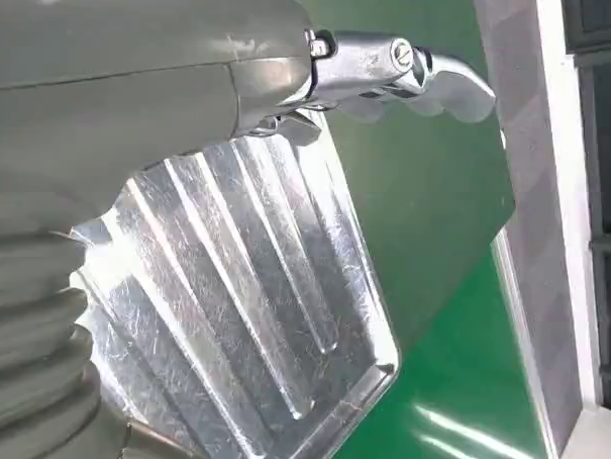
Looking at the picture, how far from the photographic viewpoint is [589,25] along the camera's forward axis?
6.500 feet

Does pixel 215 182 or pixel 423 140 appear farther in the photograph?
pixel 423 140

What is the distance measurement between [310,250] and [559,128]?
7.331 feet

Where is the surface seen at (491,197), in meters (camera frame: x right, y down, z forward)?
(0.264, -0.045, 0.607)

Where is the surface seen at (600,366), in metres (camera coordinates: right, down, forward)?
(1.648, 0.766, 2.357)

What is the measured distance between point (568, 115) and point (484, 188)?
1.86 metres

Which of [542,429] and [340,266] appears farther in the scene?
[542,429]

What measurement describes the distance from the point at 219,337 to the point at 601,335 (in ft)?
8.87

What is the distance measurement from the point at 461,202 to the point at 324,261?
0.30 meters

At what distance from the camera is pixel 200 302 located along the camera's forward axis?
0.26 metres

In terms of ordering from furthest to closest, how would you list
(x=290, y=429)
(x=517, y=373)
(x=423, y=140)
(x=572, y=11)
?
(x=572, y=11) > (x=517, y=373) > (x=423, y=140) > (x=290, y=429)

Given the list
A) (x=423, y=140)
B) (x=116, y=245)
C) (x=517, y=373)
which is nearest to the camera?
(x=116, y=245)

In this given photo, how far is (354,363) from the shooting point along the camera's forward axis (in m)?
0.34

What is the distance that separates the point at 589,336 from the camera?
7.697 ft

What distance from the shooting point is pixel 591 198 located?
2.16 m

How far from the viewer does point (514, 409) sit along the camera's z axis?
2.825 ft

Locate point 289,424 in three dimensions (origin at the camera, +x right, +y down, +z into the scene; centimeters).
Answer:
(-1.1, 13.7, 30.6)

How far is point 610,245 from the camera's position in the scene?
84.27 inches

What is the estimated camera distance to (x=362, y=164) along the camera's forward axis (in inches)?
16.28

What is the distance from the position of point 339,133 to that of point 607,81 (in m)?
2.38

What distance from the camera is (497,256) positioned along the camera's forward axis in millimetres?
738

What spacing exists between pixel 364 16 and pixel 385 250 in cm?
22.7

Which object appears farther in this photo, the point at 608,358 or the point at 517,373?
the point at 608,358
